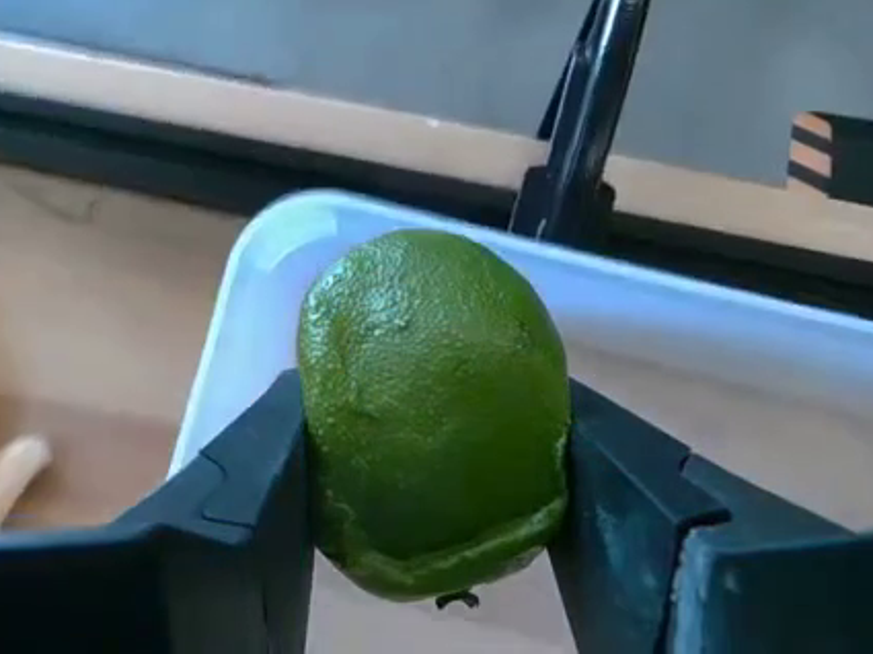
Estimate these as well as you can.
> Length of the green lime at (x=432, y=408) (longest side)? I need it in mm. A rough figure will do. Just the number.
49
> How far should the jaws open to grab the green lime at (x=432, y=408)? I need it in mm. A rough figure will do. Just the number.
34
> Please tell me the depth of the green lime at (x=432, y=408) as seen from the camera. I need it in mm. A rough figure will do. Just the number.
82
